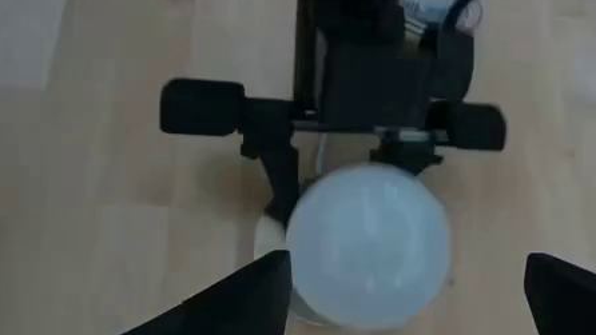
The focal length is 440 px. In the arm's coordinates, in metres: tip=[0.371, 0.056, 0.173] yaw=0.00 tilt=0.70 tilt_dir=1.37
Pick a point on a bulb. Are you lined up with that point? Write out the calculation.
Bulb: pixel (368, 248)
Spot straight below the gripper: (331, 311)
Gap right in the image ~ -0.002 m
Gap up in the image ~ 0.013 m
Image right, in the arm's axes = (cos(yaw), sin(yaw)) = (cos(0.00), sin(0.00)) = (1.000, 0.000)
Image up, in the arm's axes = (-sin(yaw), cos(yaw)) = (0.000, 1.000)
Move = gap right * image right + gap up * image up = -0.002 * (1.000, 0.000) + 0.013 * (0.000, 1.000) = (-0.002, 0.013) m
Target = tip + move = (0.371, 0.056) + (-0.002, 0.013) = (0.369, 0.069) m
Length of the move = sqrt((-0.002)**2 + 0.013**2) = 0.013 m
Lined up (within 0.02 m)? 0.013 < 0.02, so yes
